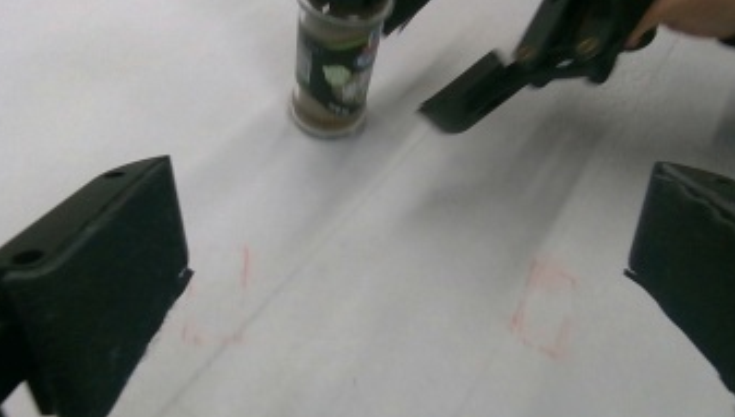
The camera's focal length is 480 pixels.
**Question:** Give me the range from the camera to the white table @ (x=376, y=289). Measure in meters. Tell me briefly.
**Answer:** Its depth is about 0.216 m.

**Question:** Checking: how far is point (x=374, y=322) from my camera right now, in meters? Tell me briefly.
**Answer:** 0.207 m from the camera.

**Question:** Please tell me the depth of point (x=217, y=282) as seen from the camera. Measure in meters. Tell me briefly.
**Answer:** I'd estimate 0.205 m.

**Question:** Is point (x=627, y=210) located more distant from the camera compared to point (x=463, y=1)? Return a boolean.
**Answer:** false

